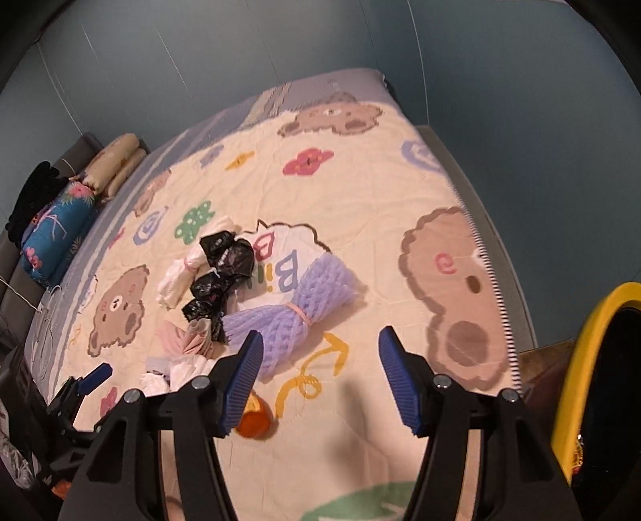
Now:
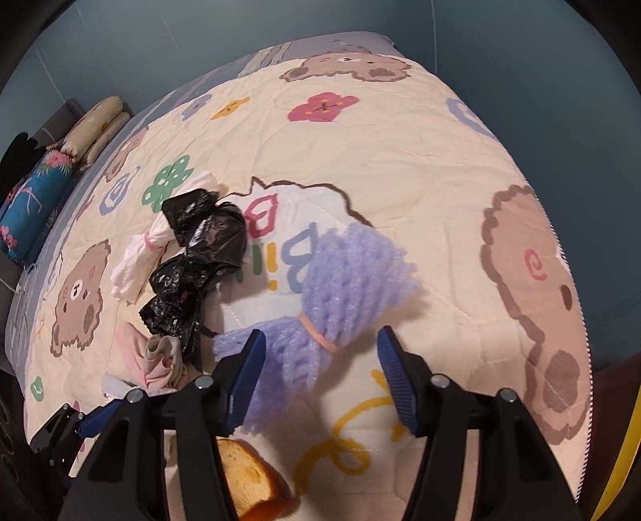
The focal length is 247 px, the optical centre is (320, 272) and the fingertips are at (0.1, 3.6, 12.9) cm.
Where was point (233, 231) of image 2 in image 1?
[245, 256]
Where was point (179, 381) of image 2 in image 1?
[207, 353]
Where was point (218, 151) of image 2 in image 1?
[233, 198]
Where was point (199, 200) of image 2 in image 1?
[224, 237]
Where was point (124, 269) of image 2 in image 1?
[168, 283]
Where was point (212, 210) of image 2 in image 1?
[232, 243]
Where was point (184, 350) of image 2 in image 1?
[212, 331]
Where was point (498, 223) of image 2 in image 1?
[416, 238]
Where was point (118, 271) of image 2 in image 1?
[164, 284]
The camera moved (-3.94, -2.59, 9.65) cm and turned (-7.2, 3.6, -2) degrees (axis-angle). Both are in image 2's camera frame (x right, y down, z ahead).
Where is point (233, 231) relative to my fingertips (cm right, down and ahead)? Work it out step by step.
In image 1: (245, 256)
Lens distortion: small
Without the rotation = (245, 256) rotated by (7.2, -3.6, 2) degrees = (227, 221)
Disparity in y = 221 − 231 = -10 px
Pixels from centre = 221 − 272 = -51 px
Depth = (focal length × move down − pixels from centre × move ahead) ÷ disparity = (247 × (-2.59) − (-51) × 9.65) ÷ (-10) = (-639.73 − (-492.15)) ÷ (-10) = -147.58 ÷ (-10) = 14.8 cm
Right of the camera ≈ -5.5 cm
Down from the camera ≈ -2.6 cm
Offset = (right, down, depth) − fingertips = (-5.5, -2.6, 14.8) − (0.1, 3.6, 12.9) = (-5.6, -6.2, 1.9) cm
Is that point where the fingertips would close? no
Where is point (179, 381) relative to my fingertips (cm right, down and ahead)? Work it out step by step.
In image 1: (207, 353)
Lens distortion: too large to triangulate
Estimated depth ≈ 13.7 cm
Right of the camera ≈ -9.7 cm
Down from the camera ≈ 7.5 cm
Offset = (right, down, depth) − fingertips = (-9.7, 7.5, 13.7) − (0.1, 3.6, 12.9) = (-9.8, 3.9, 0.8) cm
Is that point where the fingertips would close? no
